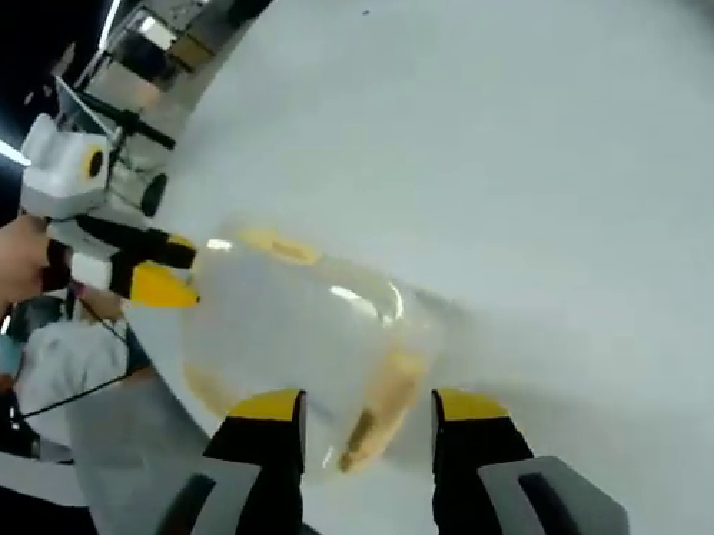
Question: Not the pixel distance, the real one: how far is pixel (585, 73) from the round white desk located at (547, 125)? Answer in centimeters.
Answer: 7.5

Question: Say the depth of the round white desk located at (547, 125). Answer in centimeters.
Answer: 17.1

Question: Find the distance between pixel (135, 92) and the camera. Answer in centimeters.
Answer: 337.6

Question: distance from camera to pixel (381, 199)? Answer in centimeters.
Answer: 23.3

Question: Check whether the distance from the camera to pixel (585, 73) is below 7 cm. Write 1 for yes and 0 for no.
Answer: 0

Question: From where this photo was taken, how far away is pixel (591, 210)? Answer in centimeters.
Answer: 14.6

